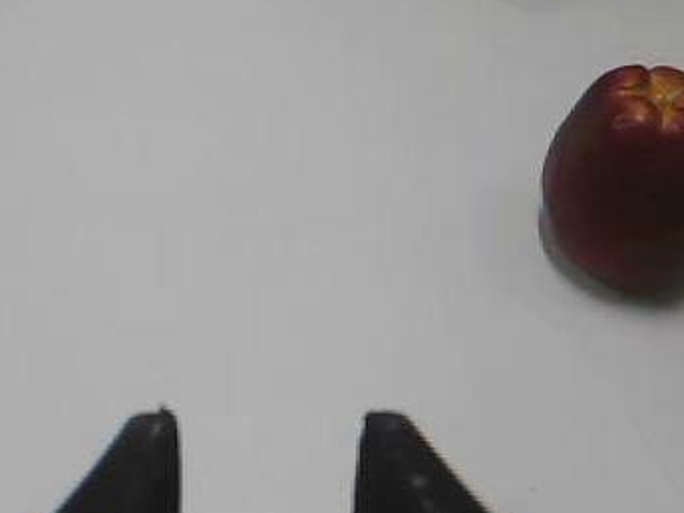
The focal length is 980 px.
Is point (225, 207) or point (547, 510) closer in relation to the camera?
point (547, 510)

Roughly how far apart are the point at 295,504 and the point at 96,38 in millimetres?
259

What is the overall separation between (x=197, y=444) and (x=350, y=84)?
0.195 metres

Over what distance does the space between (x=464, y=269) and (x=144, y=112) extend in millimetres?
163

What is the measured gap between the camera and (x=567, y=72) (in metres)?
0.472

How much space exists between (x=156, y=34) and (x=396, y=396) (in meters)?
0.228

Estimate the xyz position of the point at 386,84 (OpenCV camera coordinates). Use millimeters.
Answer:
(21, -81, 461)

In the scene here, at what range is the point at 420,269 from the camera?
0.396 m

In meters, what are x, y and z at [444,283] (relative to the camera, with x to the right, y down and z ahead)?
(0.040, 0.010, 0.393)

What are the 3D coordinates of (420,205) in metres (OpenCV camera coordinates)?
(0.033, -0.021, 0.416)

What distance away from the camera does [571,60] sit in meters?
0.477

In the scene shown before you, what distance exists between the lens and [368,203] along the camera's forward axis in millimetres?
416

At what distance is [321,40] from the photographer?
1.569 ft

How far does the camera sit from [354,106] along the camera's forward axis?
17.74 inches

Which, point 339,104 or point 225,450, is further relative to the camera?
point 339,104

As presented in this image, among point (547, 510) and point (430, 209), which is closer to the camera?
point (547, 510)

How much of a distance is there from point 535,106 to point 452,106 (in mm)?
38

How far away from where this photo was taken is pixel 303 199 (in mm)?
415

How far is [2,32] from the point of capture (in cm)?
47.2

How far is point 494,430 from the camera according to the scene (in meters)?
0.356

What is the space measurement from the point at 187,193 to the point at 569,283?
16.0 cm
